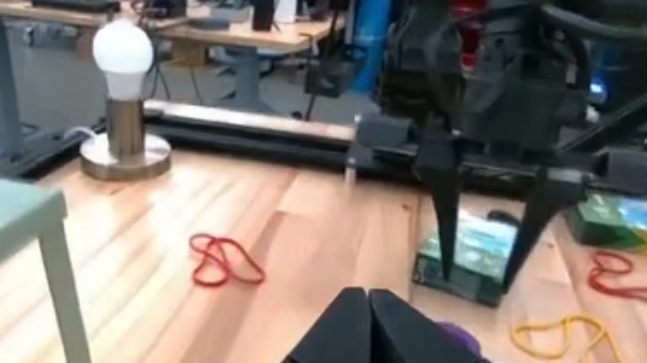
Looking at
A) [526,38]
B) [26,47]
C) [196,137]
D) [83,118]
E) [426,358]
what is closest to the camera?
[426,358]

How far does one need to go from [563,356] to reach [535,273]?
0.11 m

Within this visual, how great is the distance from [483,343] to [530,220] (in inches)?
4.11

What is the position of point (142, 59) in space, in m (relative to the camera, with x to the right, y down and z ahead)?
(-0.186, -0.124, 0.583)

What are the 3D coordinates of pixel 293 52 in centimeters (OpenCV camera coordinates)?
(-9.4, -39.6, 176.9)

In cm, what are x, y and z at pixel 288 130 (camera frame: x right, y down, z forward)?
(-4.7, -6.6, 74.7)

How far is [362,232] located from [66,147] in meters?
0.35

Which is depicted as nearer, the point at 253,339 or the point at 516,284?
the point at 253,339

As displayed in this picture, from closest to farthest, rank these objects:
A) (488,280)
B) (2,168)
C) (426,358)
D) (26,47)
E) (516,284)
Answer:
1. (426,358)
2. (488,280)
3. (516,284)
4. (2,168)
5. (26,47)

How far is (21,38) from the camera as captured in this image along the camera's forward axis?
389.2 cm

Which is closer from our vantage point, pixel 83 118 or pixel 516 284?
pixel 516 284

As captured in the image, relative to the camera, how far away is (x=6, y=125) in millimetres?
2645

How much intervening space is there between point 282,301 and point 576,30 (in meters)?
0.27

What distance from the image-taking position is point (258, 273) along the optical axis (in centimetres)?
45.5

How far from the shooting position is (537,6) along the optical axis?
312 mm

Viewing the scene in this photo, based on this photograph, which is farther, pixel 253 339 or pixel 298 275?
pixel 298 275

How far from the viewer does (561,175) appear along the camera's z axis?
34.0 centimetres

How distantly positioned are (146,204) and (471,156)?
33.2cm

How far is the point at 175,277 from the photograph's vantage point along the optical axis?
0.44m

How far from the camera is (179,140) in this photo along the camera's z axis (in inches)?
27.51

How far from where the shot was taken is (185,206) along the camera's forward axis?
55.5 cm

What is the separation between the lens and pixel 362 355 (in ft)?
0.25

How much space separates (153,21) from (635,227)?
1739 mm
